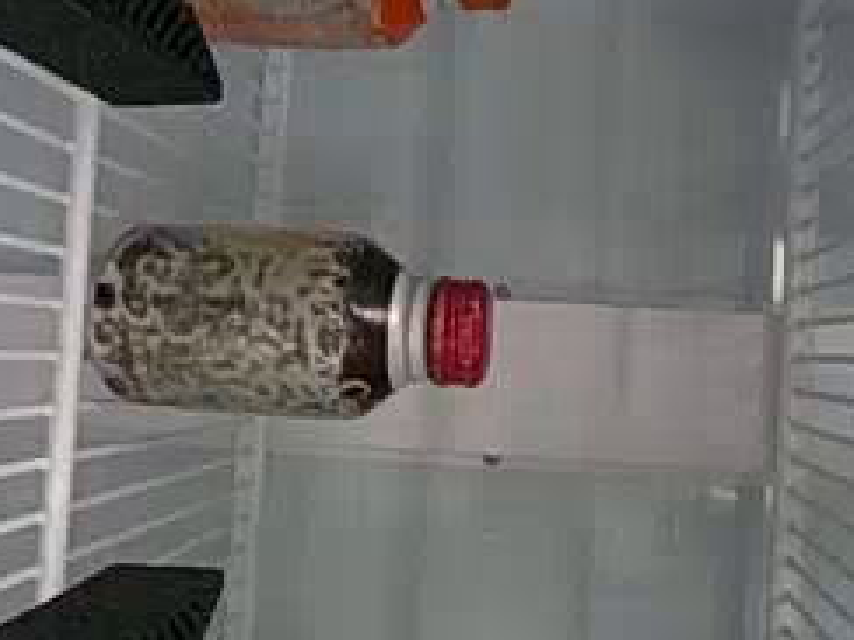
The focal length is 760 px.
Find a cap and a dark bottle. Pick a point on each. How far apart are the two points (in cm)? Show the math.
Cap: at (456, 333), depth: about 24.9 cm
Dark bottle: at (253, 320), depth: about 23.9 cm
Gap in the image plane: about 6.3 cm
Depth gap = 24.9 - 23.9 = 1.0 cm
Straight-line distance = sqrt(gap in the image plane^2 + depth gap^2) = sqrt(6.3^2 + 1.0^2) = 6.4 cm
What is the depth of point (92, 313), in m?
0.245
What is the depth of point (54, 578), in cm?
23.7
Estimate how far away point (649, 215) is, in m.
0.412
